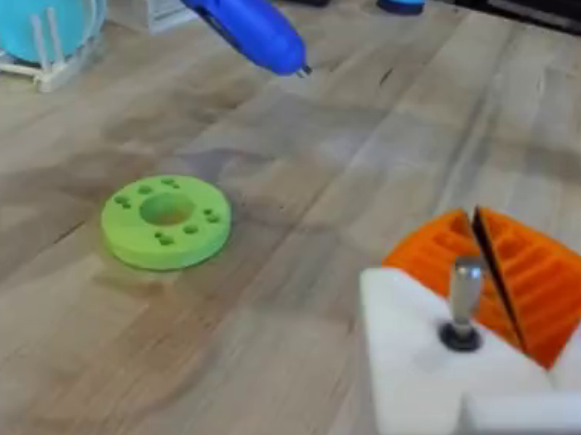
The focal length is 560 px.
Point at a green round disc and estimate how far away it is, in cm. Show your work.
Position in the image: (166, 218)
Edges: (101, 223), (229, 223)
Size in pixels = 229 - 101 = 128 px
Actual size ≈ 8.6 cm
Depth = focal length * actual size / size in pixels = 560 * 8.6 / 128 = 37.6 cm
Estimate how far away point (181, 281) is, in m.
0.373
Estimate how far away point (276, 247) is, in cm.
41.1
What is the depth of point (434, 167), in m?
0.523
